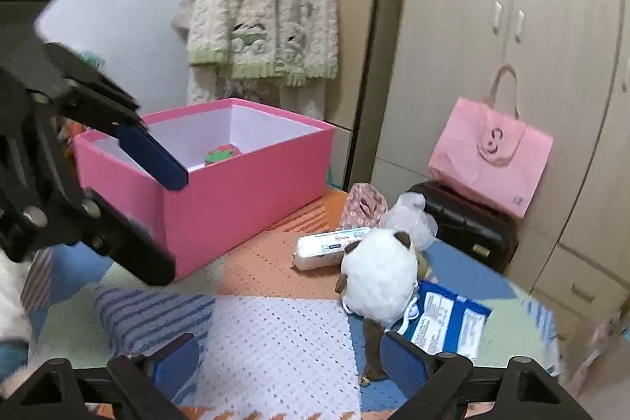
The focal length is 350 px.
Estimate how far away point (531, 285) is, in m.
0.951
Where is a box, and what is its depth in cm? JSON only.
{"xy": [231, 199], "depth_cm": 33.8}
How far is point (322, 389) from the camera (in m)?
0.251
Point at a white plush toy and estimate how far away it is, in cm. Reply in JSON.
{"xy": [377, 281], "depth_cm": 28.3}
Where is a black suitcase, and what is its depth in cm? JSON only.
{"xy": [477, 231], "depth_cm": 81.1}
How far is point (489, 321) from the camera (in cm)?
32.7
